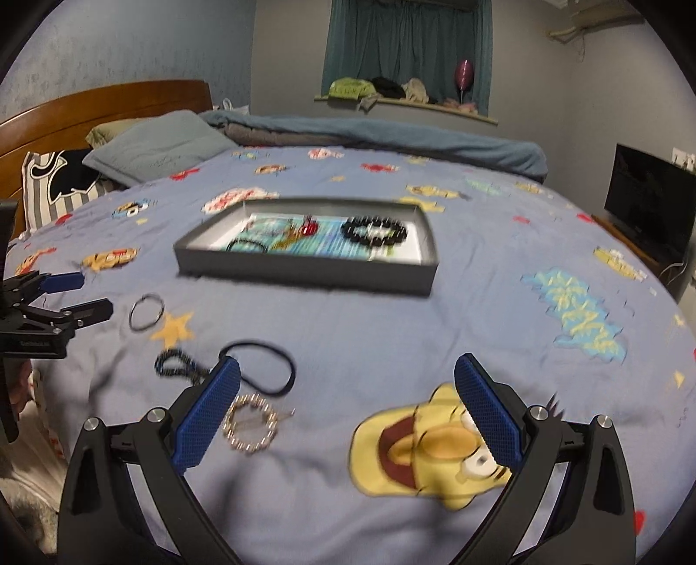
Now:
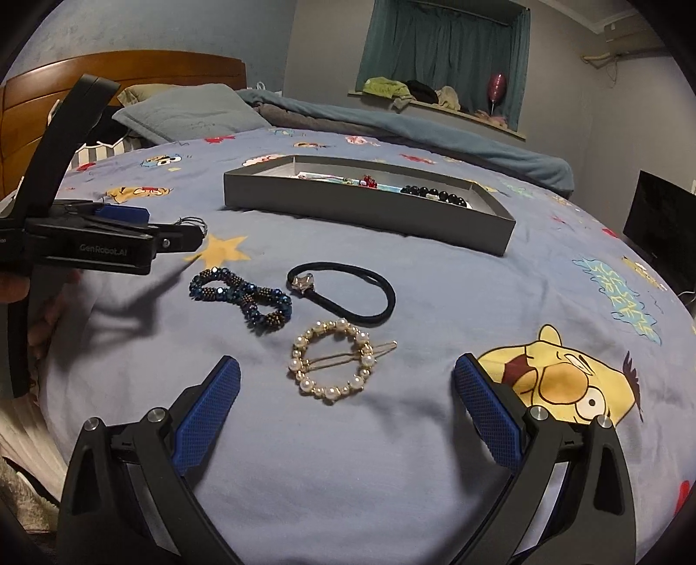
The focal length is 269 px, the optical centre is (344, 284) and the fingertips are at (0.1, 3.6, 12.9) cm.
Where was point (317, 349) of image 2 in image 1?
[240, 415]
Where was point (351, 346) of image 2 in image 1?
[261, 414]
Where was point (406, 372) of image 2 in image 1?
[300, 435]
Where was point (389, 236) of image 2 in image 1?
[314, 298]
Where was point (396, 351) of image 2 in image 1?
[294, 417]
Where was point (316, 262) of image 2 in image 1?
[242, 341]
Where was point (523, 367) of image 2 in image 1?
[404, 431]
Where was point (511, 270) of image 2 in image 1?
[427, 322]
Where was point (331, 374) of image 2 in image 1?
[249, 434]
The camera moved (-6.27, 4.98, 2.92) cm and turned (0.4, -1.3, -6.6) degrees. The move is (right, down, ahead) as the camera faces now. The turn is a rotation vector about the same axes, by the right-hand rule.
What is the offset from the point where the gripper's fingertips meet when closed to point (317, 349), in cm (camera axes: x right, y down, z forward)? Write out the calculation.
In image 1: (240, 415)
Lens distortion: too large to triangulate
Estimated depth ≈ 12.7 cm
Right of the camera = (x - centre x) × depth / focal length = (317 - 344) × 12.7 / 269 = -1.3 cm
Down from the camera = (y - centre y) × depth / focal length = (349 - 284) × 12.7 / 269 = 3.1 cm
Offset = (right, down, depth) - fingertips = (-1.3, 3.1, 12.7) - (0.1, 3.6, 12.9) = (-1.4, -0.5, -0.2) cm
Between the fingers? yes
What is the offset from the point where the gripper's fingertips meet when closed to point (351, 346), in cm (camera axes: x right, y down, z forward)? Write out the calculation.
In image 1: (261, 414)
Lens distortion: too large to triangulate
Estimated depth ≈ 12.8 cm
Right of the camera = (x - centre x) × depth / focal length = (351 - 344) × 12.8 / 269 = 0.3 cm
Down from the camera = (y - centre y) × depth / focal length = (346 - 284) × 12.8 / 269 = 3.0 cm
Offset = (right, down, depth) - fingertips = (0.3, 3.0, 12.8) - (0.1, 3.6, 12.9) = (0.2, -0.6, -0.1) cm
Between the fingers? yes
